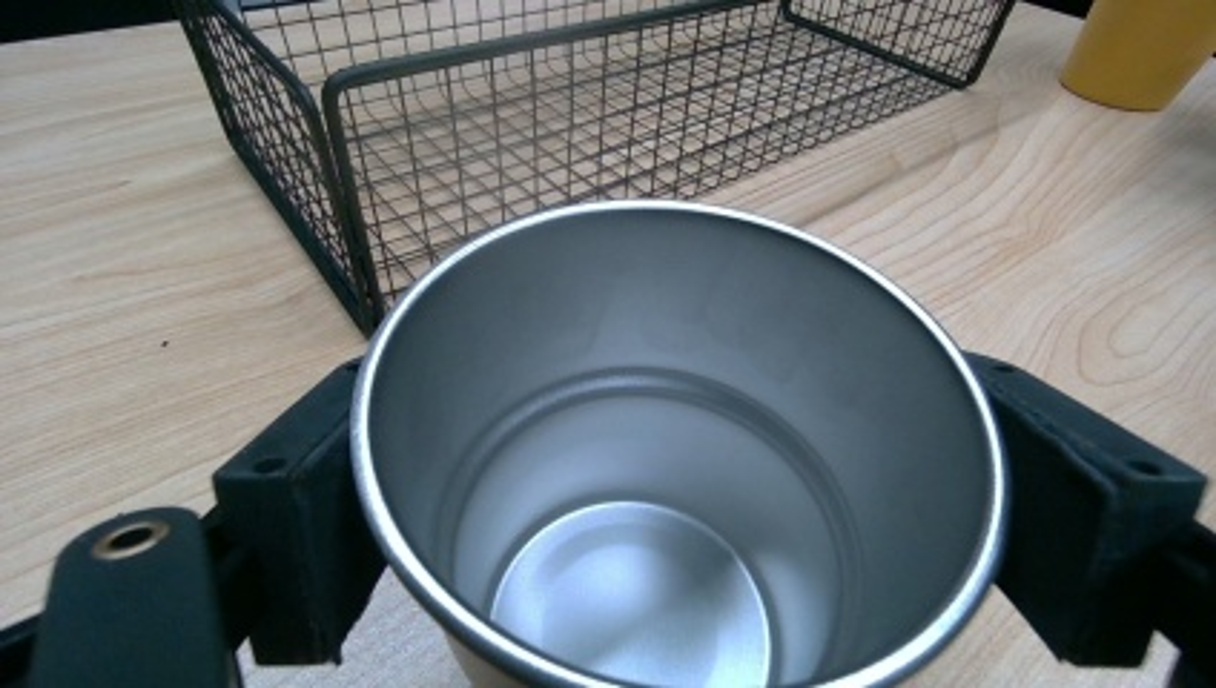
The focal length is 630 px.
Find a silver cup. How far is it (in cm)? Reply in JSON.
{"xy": [681, 462], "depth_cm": 13.3}
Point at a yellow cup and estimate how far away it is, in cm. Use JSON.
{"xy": [1145, 44], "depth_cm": 33.6}
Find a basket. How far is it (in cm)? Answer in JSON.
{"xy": [428, 118], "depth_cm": 29.7}
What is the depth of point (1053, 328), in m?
0.219
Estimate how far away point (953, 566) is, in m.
0.064
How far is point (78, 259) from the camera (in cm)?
21.2
